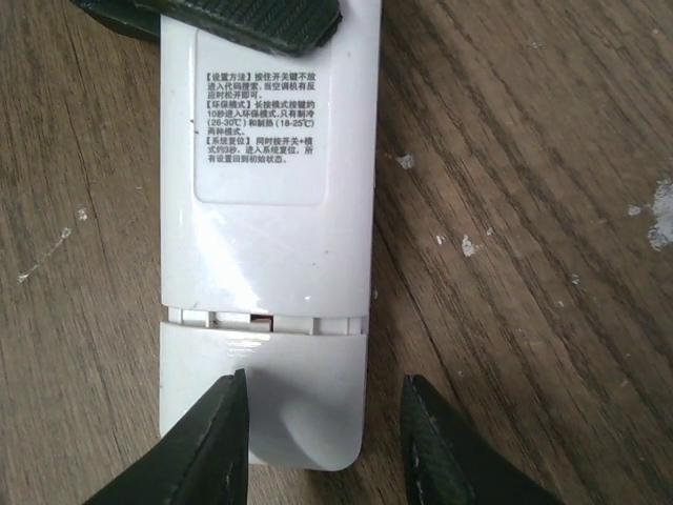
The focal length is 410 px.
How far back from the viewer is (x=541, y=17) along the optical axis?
0.132 m

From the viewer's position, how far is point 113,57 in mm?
151

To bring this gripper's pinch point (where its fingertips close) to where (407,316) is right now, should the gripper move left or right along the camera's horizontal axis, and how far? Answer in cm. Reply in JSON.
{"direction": "right", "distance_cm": 2.0}

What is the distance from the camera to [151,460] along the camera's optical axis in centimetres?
5.9

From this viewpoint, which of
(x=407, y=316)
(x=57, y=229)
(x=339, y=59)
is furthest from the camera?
(x=57, y=229)

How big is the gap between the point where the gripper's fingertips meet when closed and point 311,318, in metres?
0.020

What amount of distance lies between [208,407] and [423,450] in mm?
39

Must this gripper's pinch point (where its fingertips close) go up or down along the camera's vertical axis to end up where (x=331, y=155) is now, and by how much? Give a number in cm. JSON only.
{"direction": "up", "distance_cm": 5.7}

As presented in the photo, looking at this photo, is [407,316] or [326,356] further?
[407,316]

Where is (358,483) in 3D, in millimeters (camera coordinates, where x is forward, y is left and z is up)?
(112, -6, -63)

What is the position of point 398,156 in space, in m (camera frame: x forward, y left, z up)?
(0.129, -0.020, 0.030)

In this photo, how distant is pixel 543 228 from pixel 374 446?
7.9 cm

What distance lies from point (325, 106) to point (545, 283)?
0.256 feet

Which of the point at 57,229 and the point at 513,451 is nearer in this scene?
the point at 513,451

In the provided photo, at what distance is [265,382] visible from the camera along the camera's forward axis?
0.099 m

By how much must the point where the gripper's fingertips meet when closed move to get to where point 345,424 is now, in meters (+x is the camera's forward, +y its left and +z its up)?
(0.006, -0.001, -0.008)

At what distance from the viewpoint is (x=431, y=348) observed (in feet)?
0.382

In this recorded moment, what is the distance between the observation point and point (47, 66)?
154mm

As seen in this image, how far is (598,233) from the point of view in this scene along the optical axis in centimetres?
11.7

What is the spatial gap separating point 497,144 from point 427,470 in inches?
3.76

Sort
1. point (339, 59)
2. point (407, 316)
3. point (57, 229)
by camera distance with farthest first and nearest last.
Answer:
point (57, 229), point (407, 316), point (339, 59)

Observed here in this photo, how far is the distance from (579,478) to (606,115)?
0.104 m

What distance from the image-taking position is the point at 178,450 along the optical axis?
6.1 cm

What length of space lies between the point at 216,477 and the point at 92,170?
0.117 meters

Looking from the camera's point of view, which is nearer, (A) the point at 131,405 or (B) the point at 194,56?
(B) the point at 194,56

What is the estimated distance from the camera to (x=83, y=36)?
6.08 inches

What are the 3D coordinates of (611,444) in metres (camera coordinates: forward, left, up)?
(0.106, -0.072, -0.050)
